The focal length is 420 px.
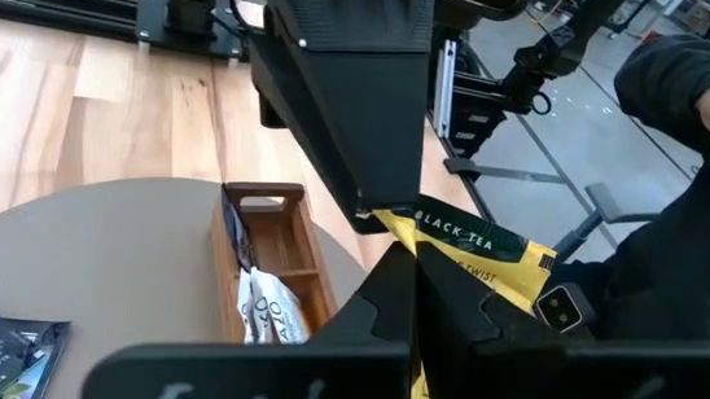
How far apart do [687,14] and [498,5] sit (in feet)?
16.214

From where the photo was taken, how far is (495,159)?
2.346 meters

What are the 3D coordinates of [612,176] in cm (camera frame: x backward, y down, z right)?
(-275.0, -15.4, 174.9)

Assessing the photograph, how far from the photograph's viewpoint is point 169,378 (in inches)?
1.40

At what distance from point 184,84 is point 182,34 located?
0.077 meters

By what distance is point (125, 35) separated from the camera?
1.710ft

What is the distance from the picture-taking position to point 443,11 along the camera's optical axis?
6.74 inches

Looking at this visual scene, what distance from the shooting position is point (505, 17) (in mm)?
169

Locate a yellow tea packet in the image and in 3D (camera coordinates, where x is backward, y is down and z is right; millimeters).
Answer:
(477, 250), at (-110, 14, 33)

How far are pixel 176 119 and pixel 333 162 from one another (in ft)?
1.343

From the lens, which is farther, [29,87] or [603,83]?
[603,83]

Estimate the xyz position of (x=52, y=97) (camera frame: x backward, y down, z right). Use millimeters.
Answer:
(-430, -102, -303)

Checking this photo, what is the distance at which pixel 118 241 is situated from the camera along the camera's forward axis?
1.166 feet

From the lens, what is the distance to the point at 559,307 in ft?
1.486

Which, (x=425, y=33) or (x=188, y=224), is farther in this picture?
(x=188, y=224)

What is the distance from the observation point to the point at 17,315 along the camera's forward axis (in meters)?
0.295

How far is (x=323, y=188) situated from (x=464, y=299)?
42.0cm

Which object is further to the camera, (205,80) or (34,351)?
(205,80)
